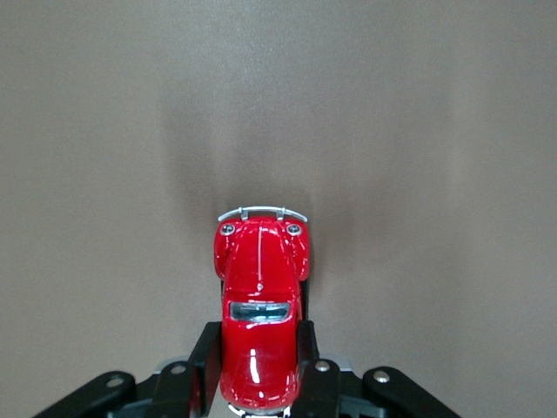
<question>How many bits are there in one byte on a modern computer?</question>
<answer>Eight bits.</answer>
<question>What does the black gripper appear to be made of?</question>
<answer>The black gripper appears to be made of plastic, with metal screws.</answer>
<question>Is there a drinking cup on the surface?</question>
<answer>No, there is no drinking cup on the surface.</answer>
<question>What is the distance between the spot at (x=131, y=223) and the red beetle toy at pixel (x=258, y=325), measured point to point in mm?</question>
<answer>86</answer>
<question>300 mm — is the spot at (x=131, y=223) closer than that to the camera?</question>
<answer>Yes.</answer>
<question>am i right that the spot at (x=48, y=219) is further from camera than the red beetle toy at pixel (x=258, y=325)</question>
<answer>Yes.</answer>
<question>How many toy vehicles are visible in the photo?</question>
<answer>One toy vehicle.</answer>
